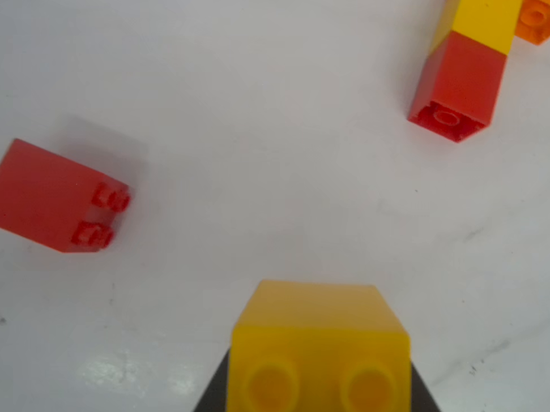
**Please give distance of pixel (156, 188) from pixel (192, 389). In cm, please. A rough figure will do. Just the number.**
9

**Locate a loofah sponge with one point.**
Can't see any loofah sponge.

**What's the depth to the yellow brick at (318, 383) (cm)? A rough figure will do. Just the number.**
7

**Depth to pixel (458, 294), please. In cm, please. A rough figure will do. Just the number.**
19

